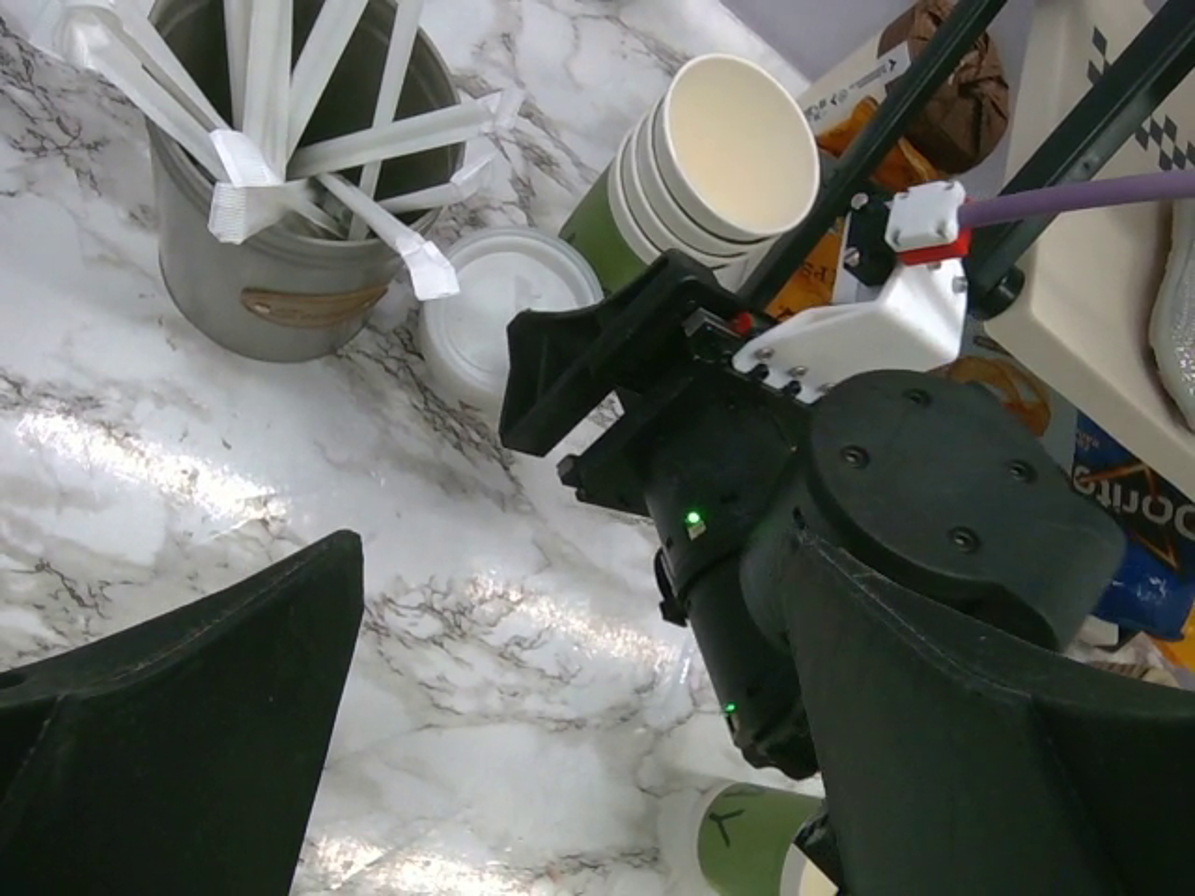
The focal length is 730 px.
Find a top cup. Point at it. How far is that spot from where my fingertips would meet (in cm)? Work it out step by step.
Where the fingertips would meet: pixel (571, 549), depth ≈ 14.9 cm
Top cup: pixel (736, 148), depth ≈ 33.6 cm
Ahead = object depth - fingertip depth = 33.6 - 14.9 = 18.7 cm
Right of the fingertips ≈ 6.8 cm
Down from the fingertips ≈ -16.1 cm
Total distance = √(ahead² + right² + down²) = √(18.7² + 6.8² + (-16.1)²) = 25.6 cm
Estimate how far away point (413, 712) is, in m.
0.382
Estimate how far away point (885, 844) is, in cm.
9.6
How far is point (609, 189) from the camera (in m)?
0.369
